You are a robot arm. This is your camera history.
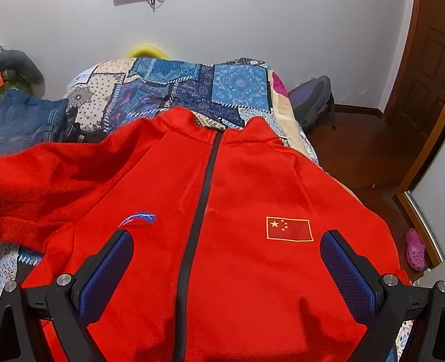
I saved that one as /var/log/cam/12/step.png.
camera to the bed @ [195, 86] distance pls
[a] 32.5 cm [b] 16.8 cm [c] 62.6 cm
[c] 62.6 cm
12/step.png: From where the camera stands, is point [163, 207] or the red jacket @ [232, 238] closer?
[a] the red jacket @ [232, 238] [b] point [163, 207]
[a] the red jacket @ [232, 238]
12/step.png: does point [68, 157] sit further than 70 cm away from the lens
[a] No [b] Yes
[a] No
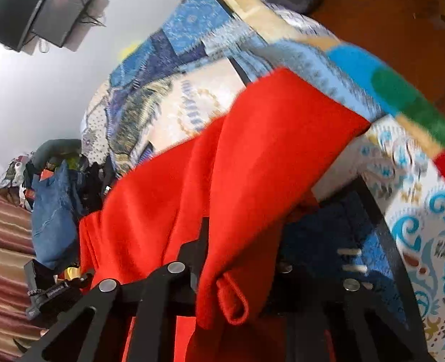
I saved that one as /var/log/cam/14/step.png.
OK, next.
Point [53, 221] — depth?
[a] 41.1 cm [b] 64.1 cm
[a] 41.1 cm
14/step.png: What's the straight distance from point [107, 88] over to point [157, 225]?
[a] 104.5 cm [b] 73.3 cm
[b] 73.3 cm
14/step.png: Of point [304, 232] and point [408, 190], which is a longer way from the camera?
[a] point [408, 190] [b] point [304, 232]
[b] point [304, 232]
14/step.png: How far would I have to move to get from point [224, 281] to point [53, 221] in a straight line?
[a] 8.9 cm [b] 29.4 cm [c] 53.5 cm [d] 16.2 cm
[c] 53.5 cm
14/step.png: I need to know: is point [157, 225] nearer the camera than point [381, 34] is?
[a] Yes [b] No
[a] Yes
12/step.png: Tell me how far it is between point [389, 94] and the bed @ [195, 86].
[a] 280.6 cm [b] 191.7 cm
[b] 191.7 cm
